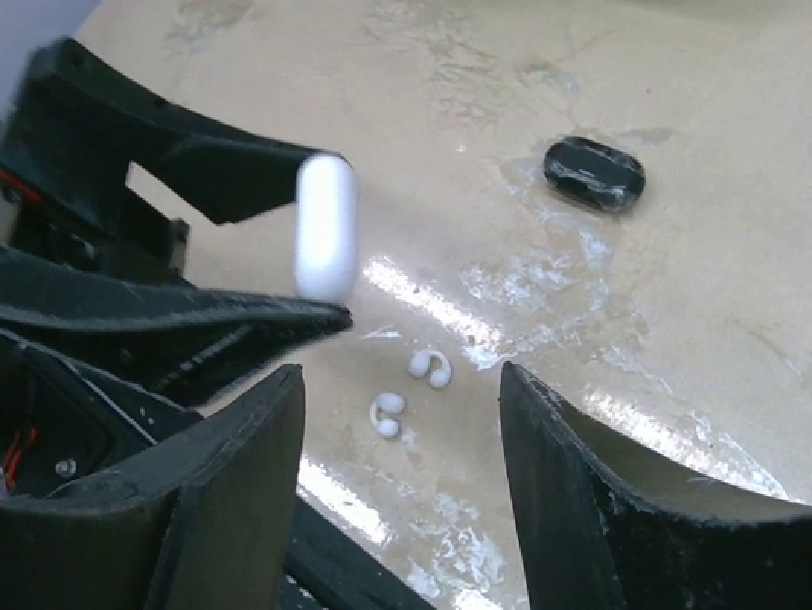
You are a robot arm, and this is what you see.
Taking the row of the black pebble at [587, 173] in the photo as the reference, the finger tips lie below it.
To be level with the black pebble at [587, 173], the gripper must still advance 23 cm.
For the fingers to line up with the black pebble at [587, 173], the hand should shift 12 cm right.
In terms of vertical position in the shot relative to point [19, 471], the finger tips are further up.
